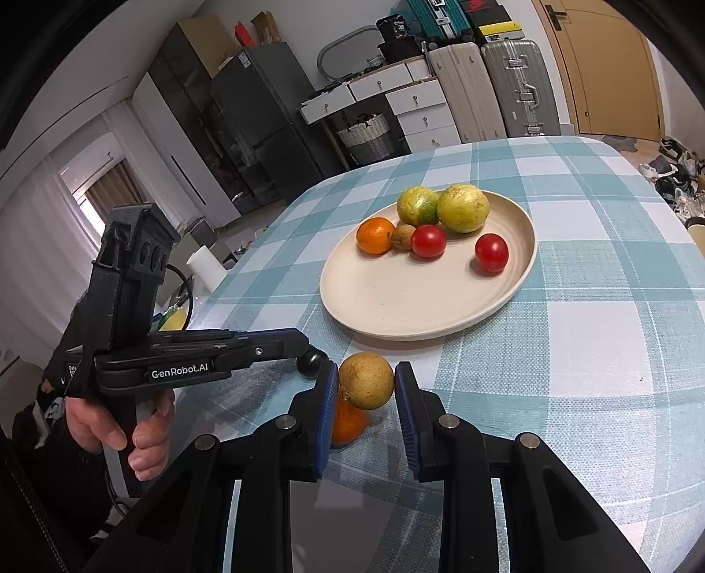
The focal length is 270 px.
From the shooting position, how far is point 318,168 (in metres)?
1.86

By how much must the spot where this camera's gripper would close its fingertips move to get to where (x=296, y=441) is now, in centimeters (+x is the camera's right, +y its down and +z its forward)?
(-2.2, 0.5, -5.7)

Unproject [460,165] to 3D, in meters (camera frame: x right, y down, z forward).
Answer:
(0.153, -0.224, 0.374)

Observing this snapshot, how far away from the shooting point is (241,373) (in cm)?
25.2

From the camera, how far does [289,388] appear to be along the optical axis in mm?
212

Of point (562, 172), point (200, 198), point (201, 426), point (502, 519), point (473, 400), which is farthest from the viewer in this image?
point (200, 198)

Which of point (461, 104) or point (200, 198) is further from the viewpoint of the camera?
point (200, 198)

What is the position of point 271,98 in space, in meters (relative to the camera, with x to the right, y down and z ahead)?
(-0.680, -1.496, 1.441)

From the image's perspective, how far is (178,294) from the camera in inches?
32.72

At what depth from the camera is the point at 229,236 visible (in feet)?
8.67

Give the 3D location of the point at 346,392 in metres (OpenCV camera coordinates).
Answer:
(-0.009, 0.041, 0.121)

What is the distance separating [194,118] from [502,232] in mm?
2998

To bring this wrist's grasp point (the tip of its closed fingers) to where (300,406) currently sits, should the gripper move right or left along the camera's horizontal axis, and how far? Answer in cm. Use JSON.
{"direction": "left", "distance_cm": 2.4}

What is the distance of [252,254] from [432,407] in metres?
0.47

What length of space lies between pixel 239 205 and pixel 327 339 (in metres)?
2.99

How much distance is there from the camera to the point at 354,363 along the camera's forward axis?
0.403 ft

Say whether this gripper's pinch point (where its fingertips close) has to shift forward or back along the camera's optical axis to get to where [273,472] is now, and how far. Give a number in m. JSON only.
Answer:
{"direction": "back", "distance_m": 0.073}

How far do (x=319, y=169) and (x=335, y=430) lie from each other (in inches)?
81.77

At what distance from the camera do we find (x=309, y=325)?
257 millimetres

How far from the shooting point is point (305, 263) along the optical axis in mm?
349

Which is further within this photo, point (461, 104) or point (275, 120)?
point (275, 120)

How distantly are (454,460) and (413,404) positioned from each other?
3.0 cm

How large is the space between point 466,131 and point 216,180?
99.14 inches

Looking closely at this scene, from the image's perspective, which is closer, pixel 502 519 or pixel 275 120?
pixel 502 519

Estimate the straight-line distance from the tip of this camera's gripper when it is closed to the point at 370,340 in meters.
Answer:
0.08

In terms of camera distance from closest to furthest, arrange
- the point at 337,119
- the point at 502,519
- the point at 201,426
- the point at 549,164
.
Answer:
the point at 502,519
the point at 201,426
the point at 549,164
the point at 337,119

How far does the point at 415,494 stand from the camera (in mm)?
120
